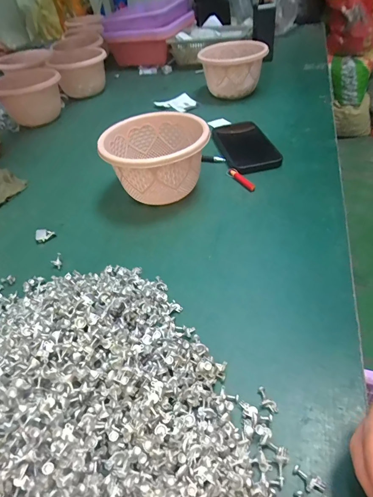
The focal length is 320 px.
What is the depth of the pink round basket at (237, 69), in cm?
74.5
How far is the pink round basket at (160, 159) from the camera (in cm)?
46.3
